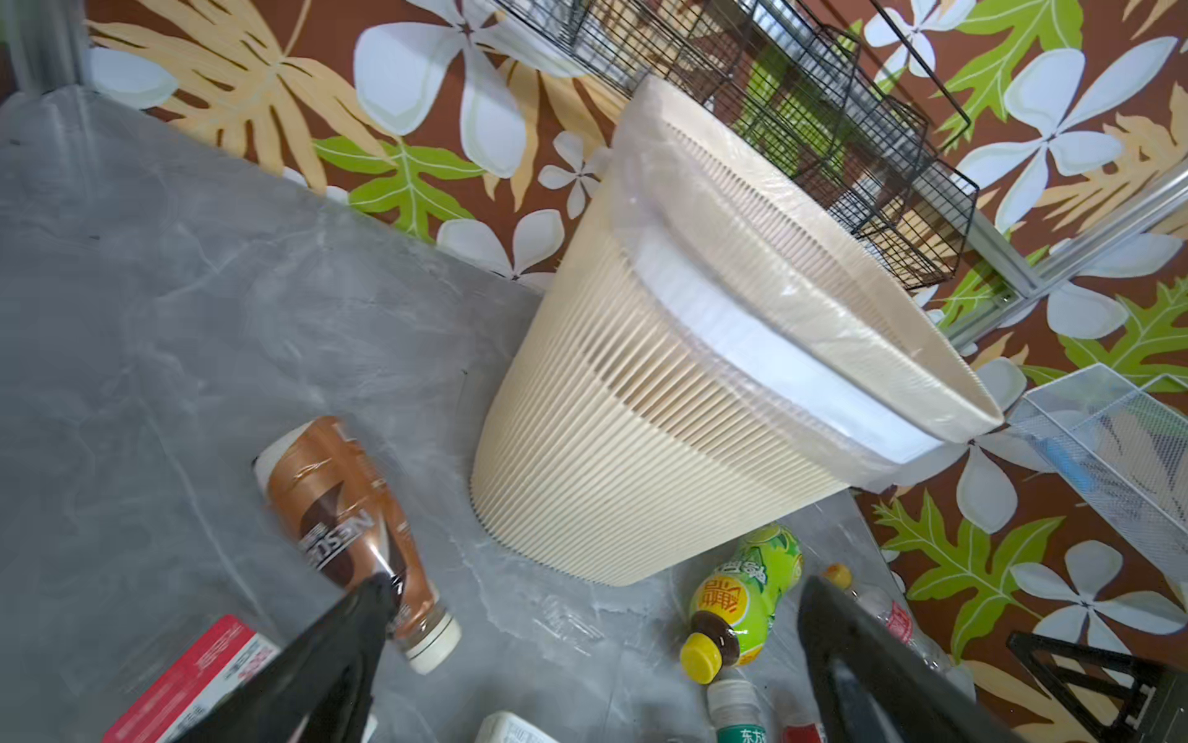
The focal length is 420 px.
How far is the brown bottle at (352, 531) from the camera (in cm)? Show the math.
Physical size ~ 16.0 cm
Opposite edges: (287, 434), (440, 661)
Apparent size = sqrt((440 - 287)**2 + (661 - 434)**2) = 274 px
Depth = focal length * physical size / apparent size = 420 * 16.0 / 274 = 24.5 cm
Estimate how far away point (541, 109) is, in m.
0.47
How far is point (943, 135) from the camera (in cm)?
51.2
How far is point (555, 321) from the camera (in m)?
0.26
